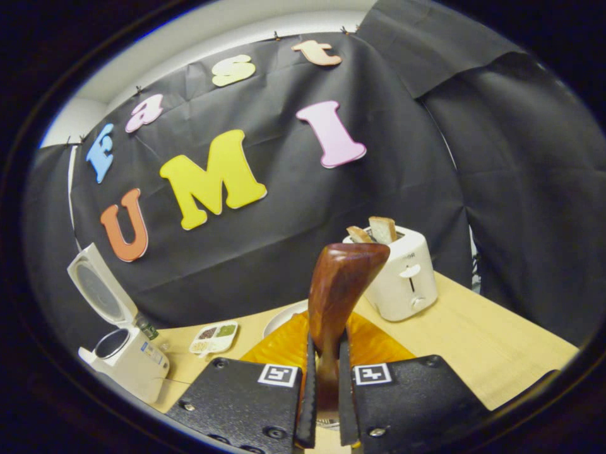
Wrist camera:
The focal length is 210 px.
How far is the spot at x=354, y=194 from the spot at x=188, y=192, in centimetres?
61.6 cm

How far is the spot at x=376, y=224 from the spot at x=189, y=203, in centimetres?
65.0 cm

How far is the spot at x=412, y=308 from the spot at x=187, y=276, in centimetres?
77.1 cm

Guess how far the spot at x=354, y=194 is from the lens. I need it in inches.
26.9 in

